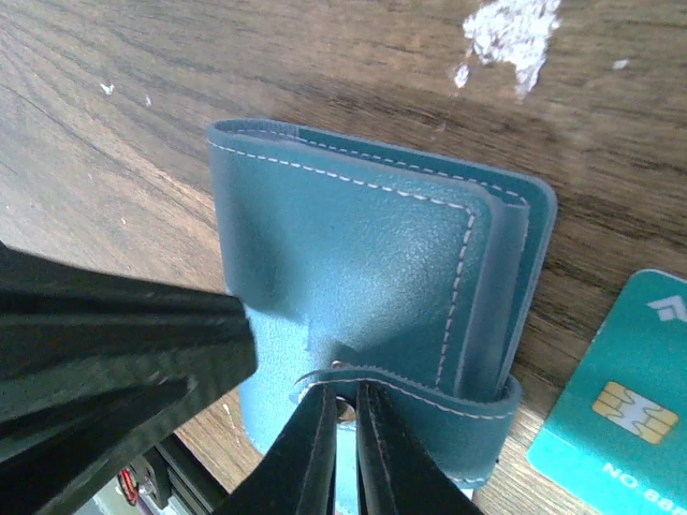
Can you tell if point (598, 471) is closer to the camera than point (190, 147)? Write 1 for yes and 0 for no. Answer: 1
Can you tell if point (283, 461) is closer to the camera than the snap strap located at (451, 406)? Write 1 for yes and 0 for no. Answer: 1
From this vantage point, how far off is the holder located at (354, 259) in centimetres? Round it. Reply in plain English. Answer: From the lens, the holder located at (354, 259) is about 9cm away.
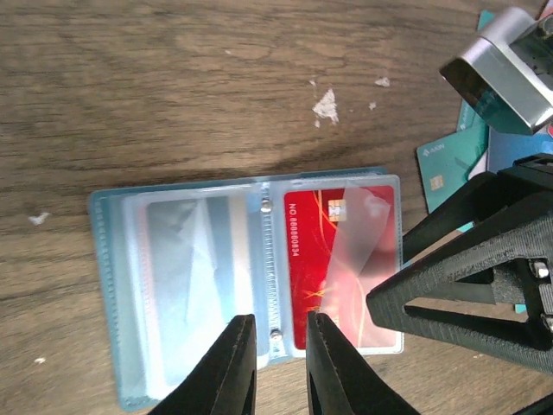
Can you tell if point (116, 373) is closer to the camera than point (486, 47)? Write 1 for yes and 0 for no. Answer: 0
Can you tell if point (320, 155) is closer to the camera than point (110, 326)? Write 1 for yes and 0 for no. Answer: 0
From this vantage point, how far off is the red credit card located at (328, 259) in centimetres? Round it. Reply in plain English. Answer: From the lens, the red credit card located at (328, 259) is about 17cm away.
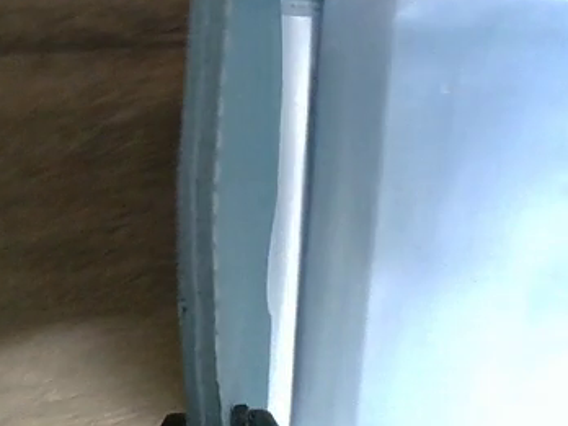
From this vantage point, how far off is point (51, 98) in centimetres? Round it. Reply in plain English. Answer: From the lens, point (51, 98) is about 11cm away.
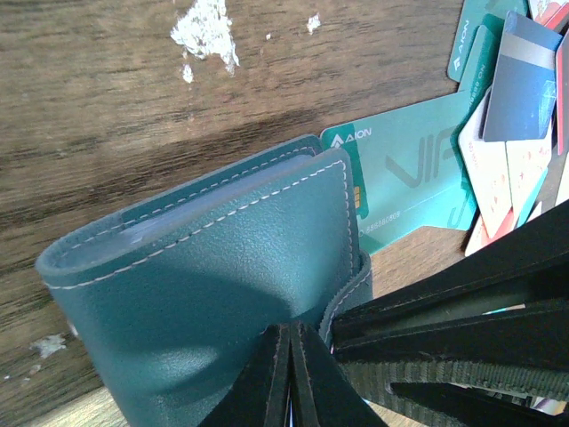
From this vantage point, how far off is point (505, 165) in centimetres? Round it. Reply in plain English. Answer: From the lens, point (505, 165) is about 18cm away.
